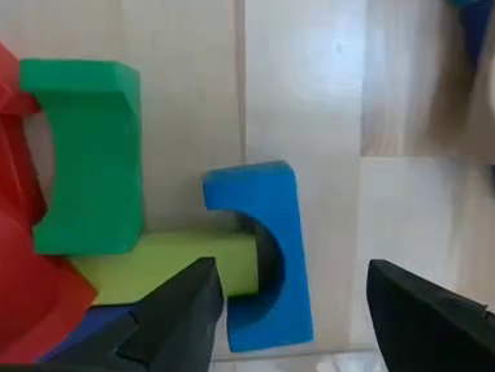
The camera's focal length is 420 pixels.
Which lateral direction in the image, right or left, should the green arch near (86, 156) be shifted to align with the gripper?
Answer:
right
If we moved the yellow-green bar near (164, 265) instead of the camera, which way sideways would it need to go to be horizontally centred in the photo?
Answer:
right
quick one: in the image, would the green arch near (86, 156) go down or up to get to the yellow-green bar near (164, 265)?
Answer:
down
